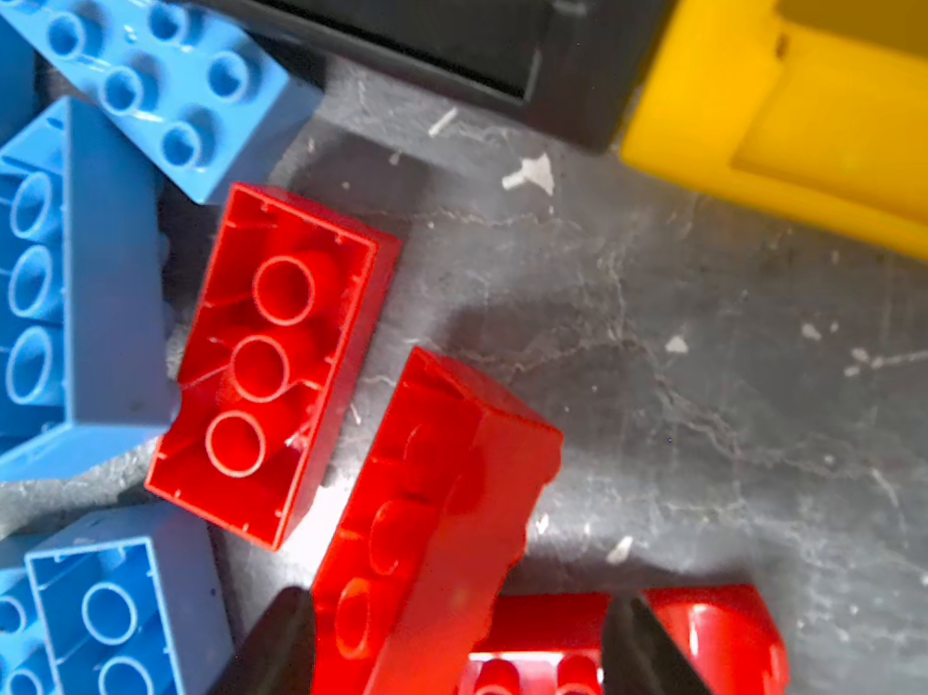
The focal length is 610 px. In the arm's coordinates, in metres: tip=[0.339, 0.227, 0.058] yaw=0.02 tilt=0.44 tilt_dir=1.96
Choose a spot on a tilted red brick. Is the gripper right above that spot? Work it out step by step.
Tilted red brick: at (437, 525)
Where the gripper would land: (464, 574)
Gap right in the image ≈ -0.005 m
Gap up in the image ≈ 0.009 m
Image right, in the arm's axes = (cos(yaw), sin(yaw)) = (cos(0.02), sin(0.02)) = (1.000, 0.020)
Image up, in the arm's axes = (-sin(yaw), cos(yaw)) = (-0.020, 1.000)
Move = gap right × image right + gap up × image up = -0.005 × (1.000, 0.020) + 0.009 × (-0.020, 1.000) = (-0.005, 0.009) m
Target = tip + move = (0.339, 0.227) + (-0.005, 0.009) = (0.334, 0.236) m
Length of the move = √((-0.005)² + 0.009²) = 0.010 m
Lined up (within 0.02 m)? 0.010 < 0.02, so yes
